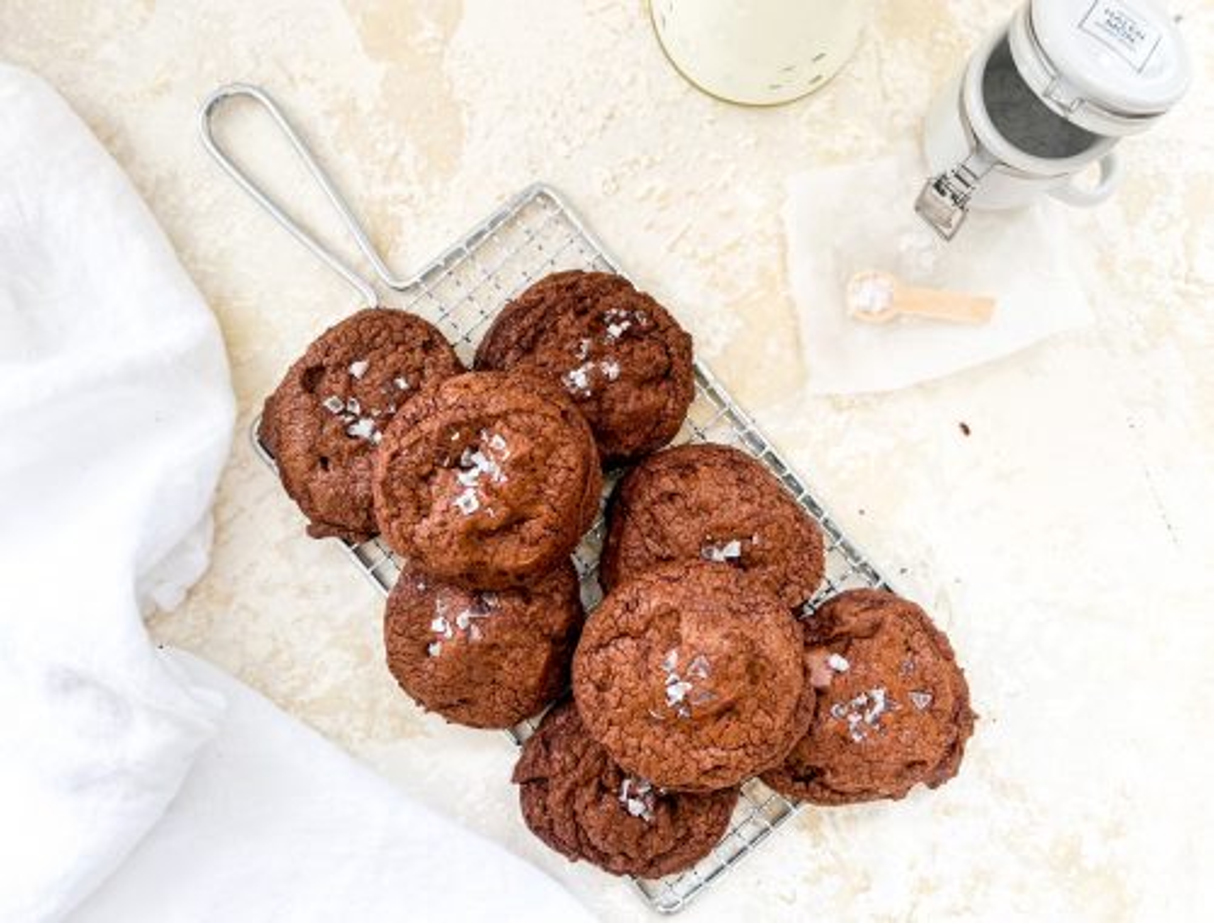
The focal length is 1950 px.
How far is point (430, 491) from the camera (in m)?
0.615
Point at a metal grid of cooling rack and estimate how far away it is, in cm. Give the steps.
Pixel: (712, 418)
Edges: (494, 214), (778, 827)
Size in the image = sqrt((778 - 494)^2 + (827 - 214)^2) = 676 px
Real size ≈ 24.7 cm
Distance from the camera = focal length * real size / size in the image = 1950 * 24.7 / 676 = 71.2 cm
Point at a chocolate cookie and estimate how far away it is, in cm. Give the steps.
Pixel: (693, 676)
Edges: (581, 640), (809, 717)
Size in the image = sqrt((809 - 581)^2 + (717 - 640)^2) = 241 px
Real size ≈ 7.7 cm
Distance from the camera = focal length * real size / size in the image = 1950 * 7.7 / 241 = 62.3 cm
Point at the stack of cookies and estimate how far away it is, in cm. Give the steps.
Pixel: (664, 574)
Edges: (319, 341), (897, 797)
Size in the image = sqrt((897 - 319)^2 + (797 - 341)^2) = 736 px
Real size ≈ 24.7 cm
Distance from the camera = focal length * real size / size in the image = 1950 * 24.7 / 736 = 65.4 cm
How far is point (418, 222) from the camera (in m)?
0.715
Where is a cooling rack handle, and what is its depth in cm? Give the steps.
Pixel: (314, 173)
Edges: (212, 93), (389, 287)
Size in the image = sqrt((389 - 212)^2 + (287 - 93)^2) = 263 px
Real size ≈ 9.6 cm
Distance from the camera = focal length * real size / size in the image = 1950 * 9.6 / 263 = 71.2 cm
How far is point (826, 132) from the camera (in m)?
0.717
